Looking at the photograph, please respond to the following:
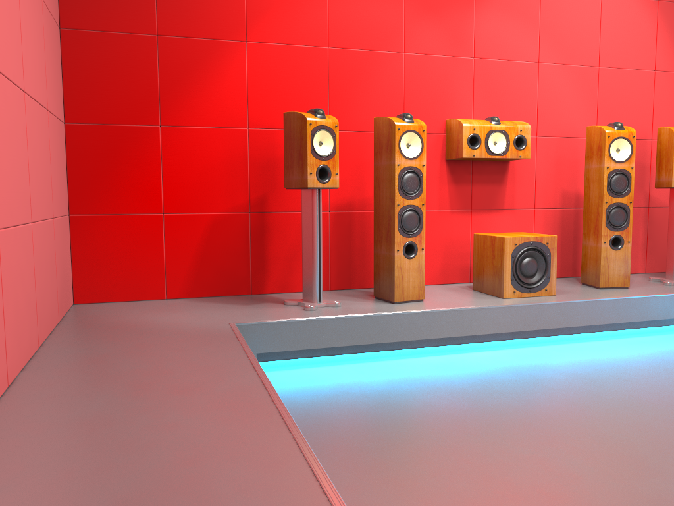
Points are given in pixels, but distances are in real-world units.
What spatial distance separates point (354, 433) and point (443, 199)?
2.15 metres

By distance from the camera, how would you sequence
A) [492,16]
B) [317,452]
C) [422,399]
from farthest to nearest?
[492,16], [422,399], [317,452]

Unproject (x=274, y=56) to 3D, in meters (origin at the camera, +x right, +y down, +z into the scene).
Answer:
(-0.37, -1.17, 3.47)

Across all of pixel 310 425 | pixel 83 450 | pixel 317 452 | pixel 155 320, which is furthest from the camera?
pixel 155 320

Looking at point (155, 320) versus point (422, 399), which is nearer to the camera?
point (422, 399)

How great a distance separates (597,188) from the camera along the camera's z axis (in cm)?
370

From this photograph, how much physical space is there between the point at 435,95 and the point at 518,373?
1.90 m

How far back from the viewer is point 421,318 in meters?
3.04

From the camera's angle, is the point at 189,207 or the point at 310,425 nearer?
the point at 310,425

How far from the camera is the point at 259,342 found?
2.80 metres

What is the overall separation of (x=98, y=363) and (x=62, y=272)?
1.02 meters

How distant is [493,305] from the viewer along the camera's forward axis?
3.17 meters

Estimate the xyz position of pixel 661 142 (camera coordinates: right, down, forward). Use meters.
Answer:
(2.18, -0.74, 3.92)

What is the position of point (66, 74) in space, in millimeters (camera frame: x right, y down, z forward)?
(-1464, -966, 3156)

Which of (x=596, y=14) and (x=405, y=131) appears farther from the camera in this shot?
(x=596, y=14)

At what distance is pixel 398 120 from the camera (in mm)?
3172

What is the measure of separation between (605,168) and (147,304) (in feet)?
9.44

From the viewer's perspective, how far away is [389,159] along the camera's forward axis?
320 cm

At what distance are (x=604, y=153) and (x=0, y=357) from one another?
339 centimetres

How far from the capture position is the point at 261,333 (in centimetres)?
279

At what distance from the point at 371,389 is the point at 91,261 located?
1.78 meters

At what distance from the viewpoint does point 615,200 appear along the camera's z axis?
12.0 ft

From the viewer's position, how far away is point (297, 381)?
8.84 ft
